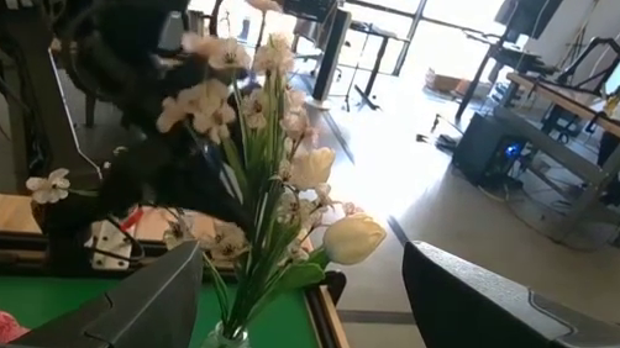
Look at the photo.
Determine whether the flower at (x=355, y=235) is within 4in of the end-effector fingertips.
No.

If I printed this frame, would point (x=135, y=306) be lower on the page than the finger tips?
Yes.

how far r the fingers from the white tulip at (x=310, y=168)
9.2in.

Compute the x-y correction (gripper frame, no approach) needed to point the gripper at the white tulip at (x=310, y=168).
Right: 0.8in; down: 1.7in.

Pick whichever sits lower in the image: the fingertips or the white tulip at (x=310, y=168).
The fingertips.

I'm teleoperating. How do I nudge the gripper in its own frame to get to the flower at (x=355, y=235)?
Right: 1.7in; down: 2.6in; forward: 5.9in.

